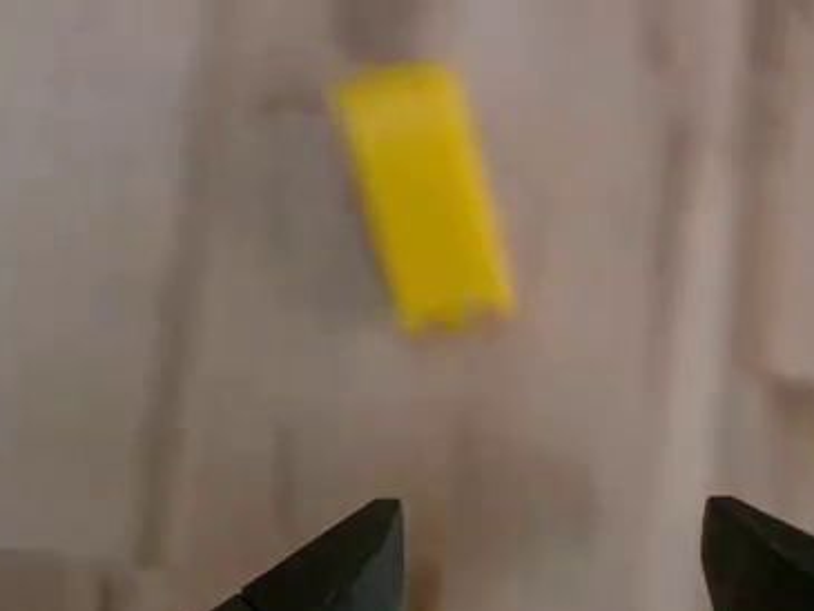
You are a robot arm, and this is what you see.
Question: Alignment to the yellow stapler, two components please: lateral and vertical.
(A) 22 mm to the right, 46 mm down
(B) 22 mm to the left, 46 mm down
(C) 22 mm to the right, 46 mm up
(D) 22 mm to the left, 46 mm up
Answer: (D) 22 mm to the left, 46 mm up

Question: distance from camera to the yellow stapler?
(A) 49 mm
(B) 23 mm
(C) 106 mm
Answer: (C) 106 mm

